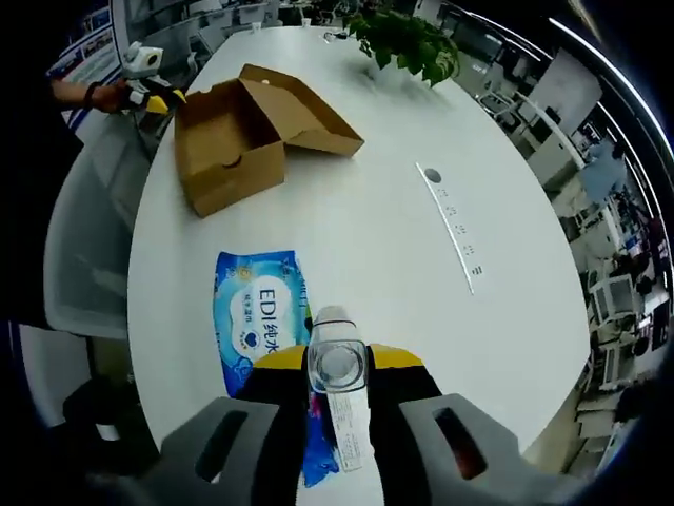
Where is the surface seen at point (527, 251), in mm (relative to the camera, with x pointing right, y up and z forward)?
(456, -5, 393)

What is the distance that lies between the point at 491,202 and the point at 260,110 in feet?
1.72

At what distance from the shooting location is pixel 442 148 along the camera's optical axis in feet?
1.55

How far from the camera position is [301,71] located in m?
0.55

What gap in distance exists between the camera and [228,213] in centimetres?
31.7

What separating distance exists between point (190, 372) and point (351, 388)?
26.8 cm

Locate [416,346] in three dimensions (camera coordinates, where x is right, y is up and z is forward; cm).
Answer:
(11.2, -13.8, 28.2)

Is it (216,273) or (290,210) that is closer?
(216,273)

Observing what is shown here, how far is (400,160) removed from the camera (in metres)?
0.42

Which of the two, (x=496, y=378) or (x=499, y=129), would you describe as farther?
(x=499, y=129)

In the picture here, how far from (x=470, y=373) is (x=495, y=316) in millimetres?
116

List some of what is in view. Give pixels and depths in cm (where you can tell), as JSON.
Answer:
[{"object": "grey strip", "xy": [451, 227], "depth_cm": 37.2}, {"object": "small clear bottle", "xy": [338, 364]}, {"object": "potted plant", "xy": [407, 43]}]

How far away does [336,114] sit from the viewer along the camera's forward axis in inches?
15.42

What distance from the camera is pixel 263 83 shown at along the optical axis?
394 mm

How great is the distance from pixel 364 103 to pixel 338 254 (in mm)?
440

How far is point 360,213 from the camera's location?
352mm

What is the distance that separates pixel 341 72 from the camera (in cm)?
58.1

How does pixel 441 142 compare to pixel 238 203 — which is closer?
pixel 238 203
